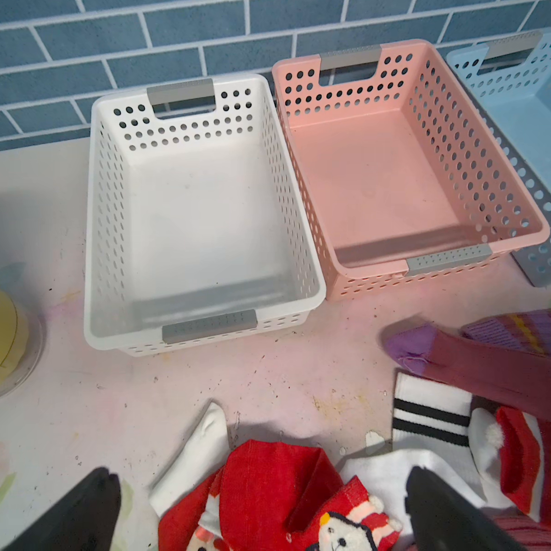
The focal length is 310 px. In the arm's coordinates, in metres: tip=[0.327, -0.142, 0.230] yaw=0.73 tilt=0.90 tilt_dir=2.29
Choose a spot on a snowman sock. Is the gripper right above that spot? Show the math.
Snowman sock: at (272, 482)
Going straight down, the gripper lands at: (260, 455)
Offset right in the image ≈ 0.010 m
Offset up in the image ≈ -0.019 m
Image right, in the arm's axes = (cos(yaw), sin(yaw)) = (cos(0.73), sin(0.73)) = (0.745, 0.667)
Image up, in the arm's axes = (-sin(yaw), cos(yaw)) = (-0.667, 0.745)
Move = offset right · image right + offset up · image up = 0.010 · (0.745, 0.667) + (-0.019) · (-0.667, 0.745) = (0.020, -0.007) m
Target = tip + move = (0.327, -0.142) + (0.020, -0.007) = (0.347, -0.149) m
Distance to move = √(0.020² + (-0.007)²) = 0.021 m
Lined up (within 0.02 m)? 0.021 ≥ 0.02, so no
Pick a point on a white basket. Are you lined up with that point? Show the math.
White basket: at (210, 327)
Going straight down, the gripper lands at: (260, 455)
Offset right in the image ≈ -0.043 m
Offset up in the image ≈ 0.092 m
Image right, in the arm's axes = (cos(yaw), sin(yaw)) = (cos(0.73), sin(0.73)) = (0.745, 0.667)
Image up, in the arm's axes = (-sin(yaw), cos(yaw)) = (-0.667, 0.745)
Move = offset right · image right + offset up · image up = -0.043 · (0.745, 0.667) + 0.092 · (-0.667, 0.745) = (-0.093, 0.040) m
Target = tip + move = (0.327, -0.142) + (-0.093, 0.040) = (0.234, -0.102) m
Distance to move = √((-0.093)² + 0.040²) = 0.101 m
Lined up (within 0.02 m)? 0.101 ≥ 0.02, so no
